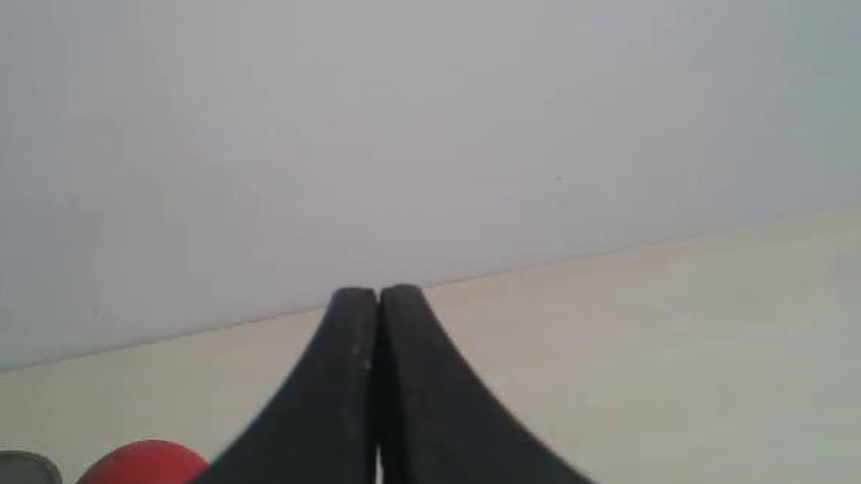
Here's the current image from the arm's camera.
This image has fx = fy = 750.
* **the button @ (128,483) left/right from fingers:** 129 mm left
* **forward gap from the fingertips along the gripper's axis to the button @ (128,483):** 219 mm
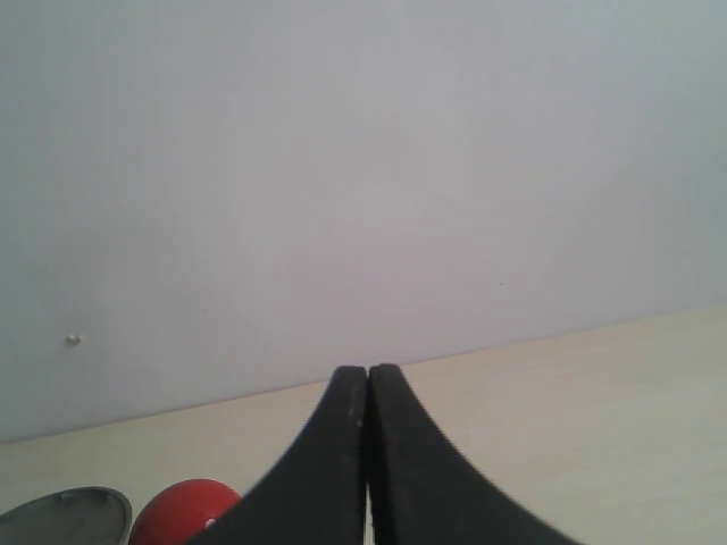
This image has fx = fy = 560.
* **the red button @ (183,512) left/right from fingers:** 128 mm left
* **forward gap from the fingertips along the gripper's axis to the red button @ (183,512):** 218 mm
